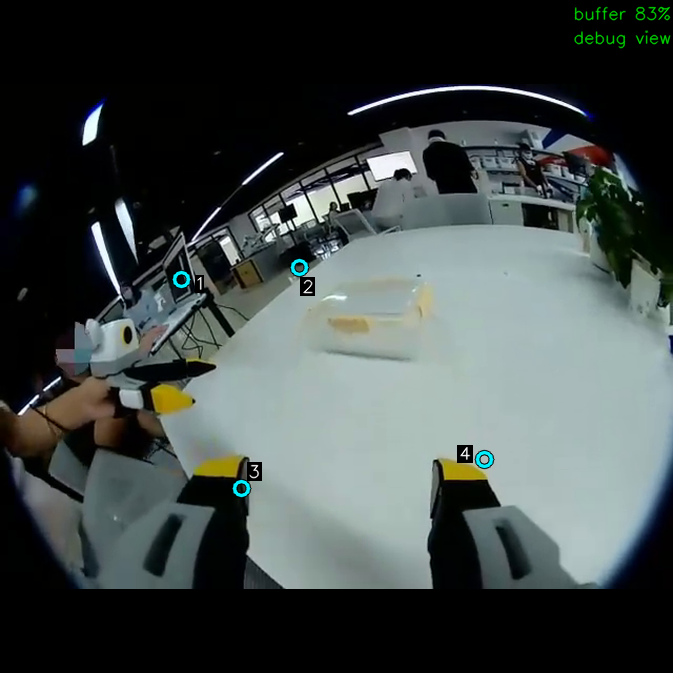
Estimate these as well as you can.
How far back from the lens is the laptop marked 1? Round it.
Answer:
About 25 in.
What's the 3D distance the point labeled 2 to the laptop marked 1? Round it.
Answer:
About 153 in.
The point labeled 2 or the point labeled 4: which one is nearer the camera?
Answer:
The point labeled 4.
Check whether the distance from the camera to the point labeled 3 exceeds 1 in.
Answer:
Yes.
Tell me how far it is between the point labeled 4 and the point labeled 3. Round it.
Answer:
About 8 in.
